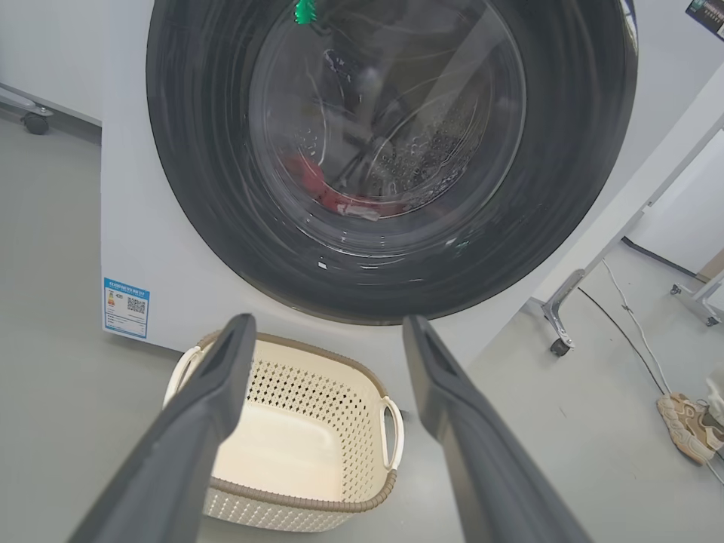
<question>What's the camera depth reading for the spot at 519,52? Reply in plain English.</question>
<answer>The image puts the spot at 519,52 at a depth of 342 mm.</answer>
<question>Given the spot at 126,334 and the spot at 179,34, return the one closer to the camera. Reply in plain English.</question>
<answer>When the spot at 126,334 and the spot at 179,34 are compared by distance to the camera, the closer is the spot at 179,34.</answer>
<question>What is the distance between the camera and the spot at 576,103? Reply in plain English.</question>
<answer>The scene depth at the spot at 576,103 is 342 mm.</answer>
<question>How far off is the spot at 72,143 from whoever took this picture? Reply in plain English.</question>
<answer>Measured from the camera, the spot at 72,143 is 867 mm away.</answer>
<question>How far is the spot at 90,282 from where the picture was taken? Reply in plain English.</question>
<answer>From the lens, the spot at 90,282 is about 607 mm away.</answer>
<question>Distance between the spot at 519,52 and the spot at 72,143 please
Reply in plain English.</question>
<answer>The spot at 72,143 lies at a distance from the spot at 519,52 of about 1033 mm.</answer>
<question>What depth would a depth sensor at the camera report for the spot at 685,393? Reply in plain English.</question>
<answer>From the look of it, the spot at 685,393 is 1302 mm from the camera.</answer>
